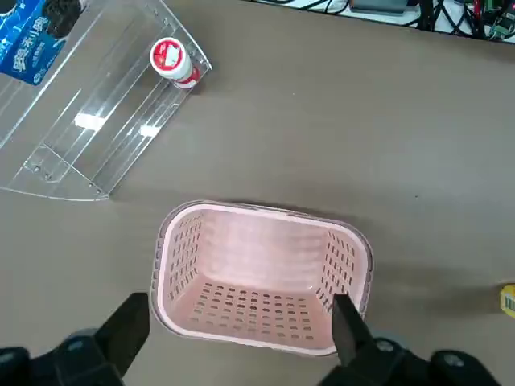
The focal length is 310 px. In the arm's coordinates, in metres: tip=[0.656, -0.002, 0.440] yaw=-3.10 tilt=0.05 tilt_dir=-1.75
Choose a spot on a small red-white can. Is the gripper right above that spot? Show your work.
Small red-white can: at (170, 59)
Where the gripper would land: (256, 205)
Error right in the image ≈ -0.123 m
Error up in the image ≈ 0.229 m
Image right, in the arm's axes = (cos(yaw), sin(yaw)) = (cos(-3.10), sin(-3.10)) = (-0.999, -0.042)
Image up, in the arm's axes = (-sin(yaw), cos(yaw)) = (0.042, -0.999)
Move = error right * image right + error up * image up = -0.123 * (-0.999, -0.042) + 0.229 * (0.042, -0.999) = (0.132, -0.224) m
Target = tip + move = (0.656, -0.002) + (0.132, -0.224) = (0.788, -0.226) m
Length of the move = sqrt(0.132^2 + (-0.224)^2) = 0.260 m
Lined up (within 0.02 m)? 0.260 >= 0.02, so no
